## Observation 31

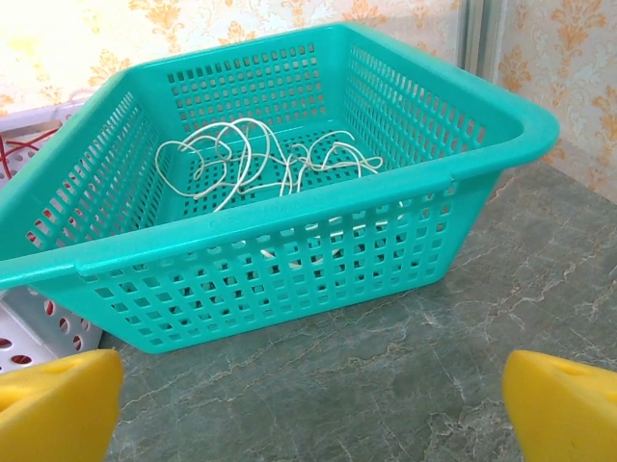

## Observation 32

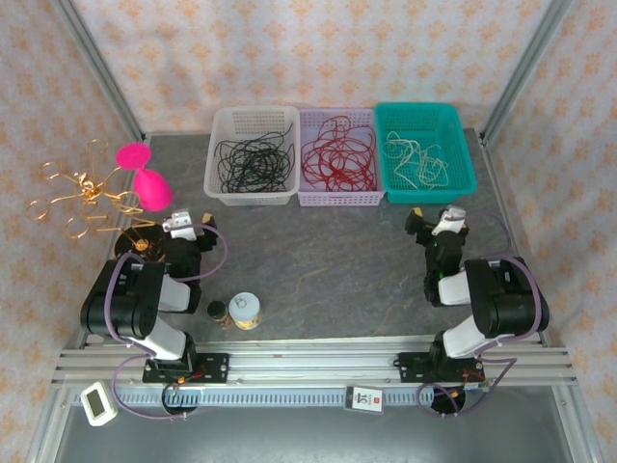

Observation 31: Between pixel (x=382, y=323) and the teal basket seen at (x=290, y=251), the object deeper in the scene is pixel (x=382, y=323).
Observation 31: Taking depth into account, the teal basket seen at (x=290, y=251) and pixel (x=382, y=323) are eight centimetres apart.
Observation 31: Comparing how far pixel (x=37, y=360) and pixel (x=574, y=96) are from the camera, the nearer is pixel (x=37, y=360).
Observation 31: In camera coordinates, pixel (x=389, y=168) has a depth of thirty-two centimetres.
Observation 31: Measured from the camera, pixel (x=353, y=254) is eighteen centimetres away.
